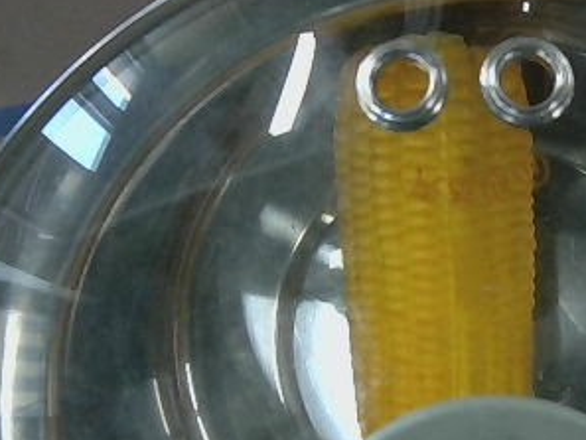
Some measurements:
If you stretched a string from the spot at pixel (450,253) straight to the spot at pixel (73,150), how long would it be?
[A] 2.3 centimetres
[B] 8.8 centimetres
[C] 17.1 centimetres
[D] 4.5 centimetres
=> B
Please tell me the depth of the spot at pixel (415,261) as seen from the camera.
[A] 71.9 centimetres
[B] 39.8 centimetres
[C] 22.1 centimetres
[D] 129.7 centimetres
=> C
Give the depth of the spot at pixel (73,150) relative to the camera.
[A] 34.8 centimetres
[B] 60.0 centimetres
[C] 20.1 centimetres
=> C
